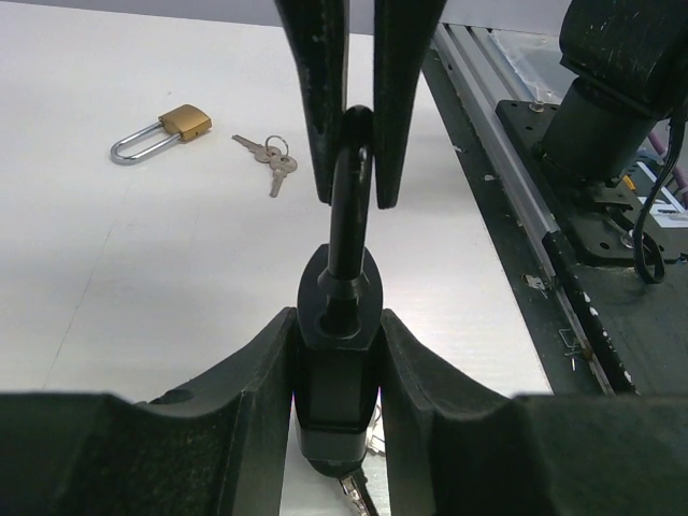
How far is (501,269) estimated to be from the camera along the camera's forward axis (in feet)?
0.855

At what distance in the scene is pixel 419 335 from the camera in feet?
0.727

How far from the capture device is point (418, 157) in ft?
1.086

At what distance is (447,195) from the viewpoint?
30.4 centimetres

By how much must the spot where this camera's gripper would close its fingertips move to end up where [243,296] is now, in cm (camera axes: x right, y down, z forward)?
(-5.2, -0.1, 7.6)

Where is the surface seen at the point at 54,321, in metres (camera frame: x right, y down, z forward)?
(-0.143, 0.028, 0.202)

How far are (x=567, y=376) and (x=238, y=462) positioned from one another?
0.753 feet

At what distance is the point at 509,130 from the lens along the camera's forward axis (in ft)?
1.196

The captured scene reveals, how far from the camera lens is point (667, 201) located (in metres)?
0.329

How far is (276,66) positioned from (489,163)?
22.5 cm

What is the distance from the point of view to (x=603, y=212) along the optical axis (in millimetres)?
293

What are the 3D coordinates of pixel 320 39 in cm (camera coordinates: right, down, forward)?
(-0.5, -4.1, 7.5)

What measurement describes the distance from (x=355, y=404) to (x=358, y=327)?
0.024 meters

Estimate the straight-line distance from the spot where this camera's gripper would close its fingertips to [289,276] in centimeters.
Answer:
9.3

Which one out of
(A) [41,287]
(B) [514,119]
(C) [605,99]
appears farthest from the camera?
(B) [514,119]

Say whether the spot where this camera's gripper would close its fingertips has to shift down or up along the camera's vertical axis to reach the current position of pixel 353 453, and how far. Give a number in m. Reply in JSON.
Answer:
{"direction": "down", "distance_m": 0.039}

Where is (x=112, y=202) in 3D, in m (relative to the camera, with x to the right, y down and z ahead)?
(-0.147, -0.039, 0.261)

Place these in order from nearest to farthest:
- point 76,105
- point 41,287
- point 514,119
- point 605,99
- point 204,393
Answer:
point 204,393 < point 41,287 < point 605,99 < point 76,105 < point 514,119

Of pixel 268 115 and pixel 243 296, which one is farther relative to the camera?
pixel 268 115

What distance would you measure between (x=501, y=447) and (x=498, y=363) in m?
0.198

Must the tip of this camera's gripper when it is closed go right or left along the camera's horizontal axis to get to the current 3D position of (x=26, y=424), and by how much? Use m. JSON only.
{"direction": "left", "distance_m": 0.021}

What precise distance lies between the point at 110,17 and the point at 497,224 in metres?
0.450

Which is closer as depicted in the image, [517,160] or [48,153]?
[48,153]

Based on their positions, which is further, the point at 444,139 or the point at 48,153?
the point at 444,139

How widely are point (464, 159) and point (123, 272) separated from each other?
0.284 meters

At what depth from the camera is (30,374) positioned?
18.4cm

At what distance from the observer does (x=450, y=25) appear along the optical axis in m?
0.535
